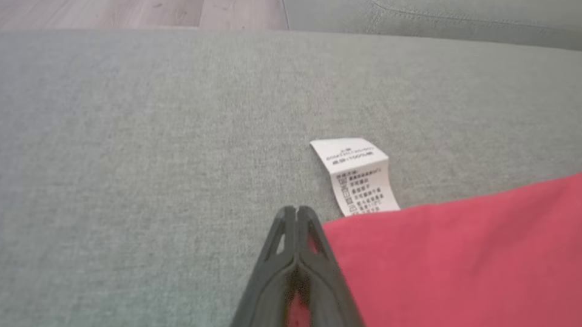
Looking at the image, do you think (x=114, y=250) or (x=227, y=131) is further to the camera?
(x=227, y=131)

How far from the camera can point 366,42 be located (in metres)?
0.24

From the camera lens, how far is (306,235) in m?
0.09

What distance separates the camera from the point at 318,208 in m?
0.12

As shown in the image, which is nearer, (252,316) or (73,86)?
(252,316)

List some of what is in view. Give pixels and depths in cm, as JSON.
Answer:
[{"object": "care label", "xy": [358, 176], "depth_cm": 12.7}]

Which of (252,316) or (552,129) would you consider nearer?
(252,316)

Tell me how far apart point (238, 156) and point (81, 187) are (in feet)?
0.22

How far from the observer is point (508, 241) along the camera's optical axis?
0.390 feet

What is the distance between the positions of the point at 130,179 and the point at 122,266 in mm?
40

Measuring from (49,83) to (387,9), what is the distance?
1.264 ft

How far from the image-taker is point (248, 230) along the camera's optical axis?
0.12 metres

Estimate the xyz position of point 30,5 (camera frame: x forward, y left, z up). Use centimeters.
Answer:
(98.4, 84.8, 51.5)

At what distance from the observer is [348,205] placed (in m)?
0.12

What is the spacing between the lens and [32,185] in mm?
124

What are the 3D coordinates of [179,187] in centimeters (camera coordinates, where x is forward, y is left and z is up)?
(12.7, 4.7, -1.0)

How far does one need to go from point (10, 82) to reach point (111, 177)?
0.11 m

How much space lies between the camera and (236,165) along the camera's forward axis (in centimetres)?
13.7
